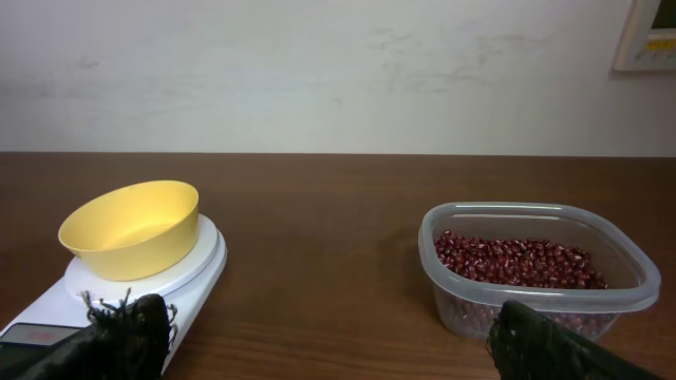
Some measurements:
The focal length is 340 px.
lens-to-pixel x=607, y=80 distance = 52 centimeters
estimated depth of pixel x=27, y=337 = 28 centimeters
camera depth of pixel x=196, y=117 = 64 centimeters
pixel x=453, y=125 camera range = 59 centimeters
